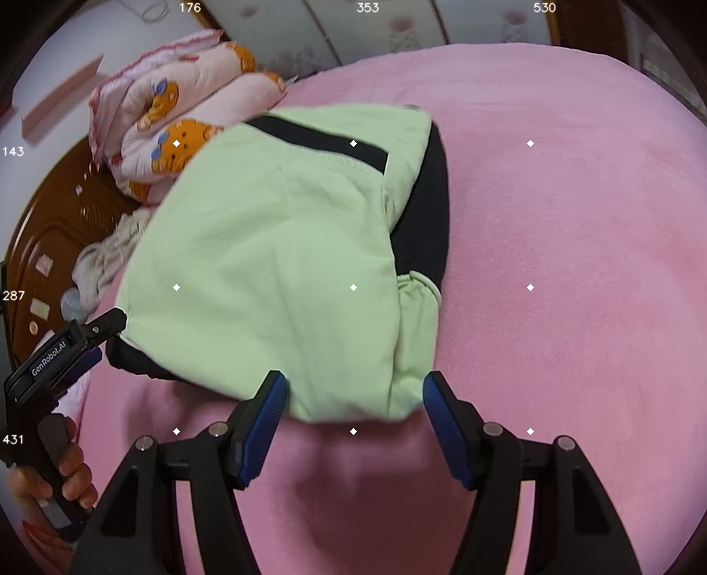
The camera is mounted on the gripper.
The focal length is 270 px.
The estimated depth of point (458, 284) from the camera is 19.0 cm.
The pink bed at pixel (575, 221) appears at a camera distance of 17.1 cm.
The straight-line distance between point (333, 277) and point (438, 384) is 6.6 cm.
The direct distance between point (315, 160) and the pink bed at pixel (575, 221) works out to 22.4 cm.
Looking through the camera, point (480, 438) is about 7.0 cm away.
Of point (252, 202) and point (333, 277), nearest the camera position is point (333, 277).
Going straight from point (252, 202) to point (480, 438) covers 17.3 cm.
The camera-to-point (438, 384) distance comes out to 10.0 cm.
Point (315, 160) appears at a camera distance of 17.8 cm.
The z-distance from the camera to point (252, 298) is 13.4 cm.
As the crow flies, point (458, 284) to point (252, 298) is 14.2 cm.
